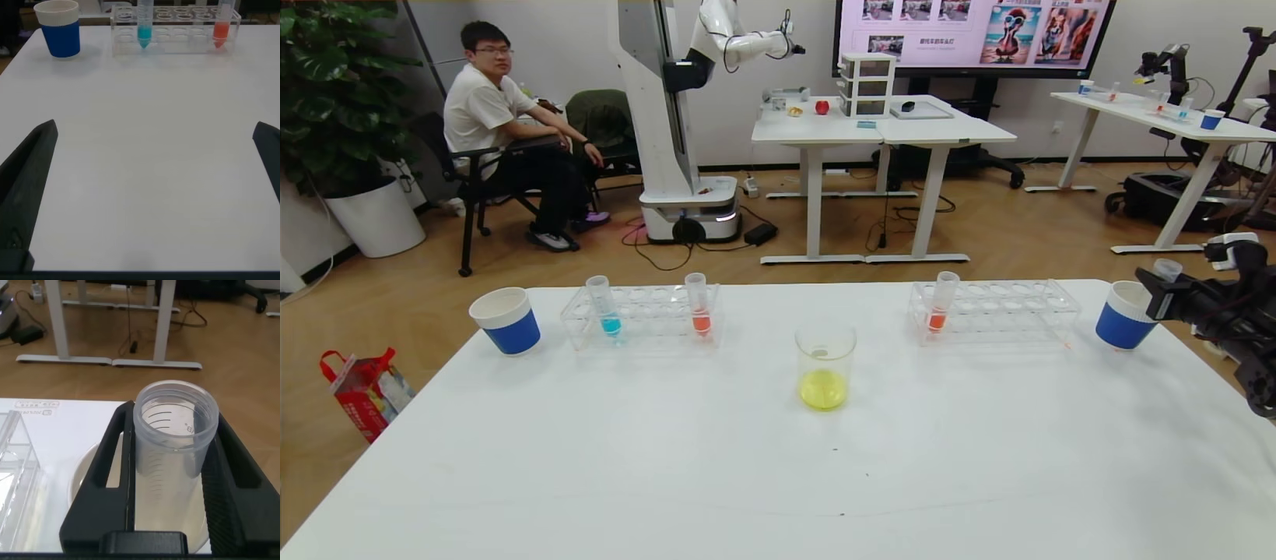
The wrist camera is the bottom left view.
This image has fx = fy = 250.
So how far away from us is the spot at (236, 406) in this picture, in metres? 1.428 m.
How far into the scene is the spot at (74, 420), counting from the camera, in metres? 0.287 m.
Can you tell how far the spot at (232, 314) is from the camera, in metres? 2.404 m.
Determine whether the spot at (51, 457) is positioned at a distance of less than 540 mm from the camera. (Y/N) Y.
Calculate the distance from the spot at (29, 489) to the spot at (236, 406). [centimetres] 138.5 cm.
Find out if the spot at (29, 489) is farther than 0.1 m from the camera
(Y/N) Y.
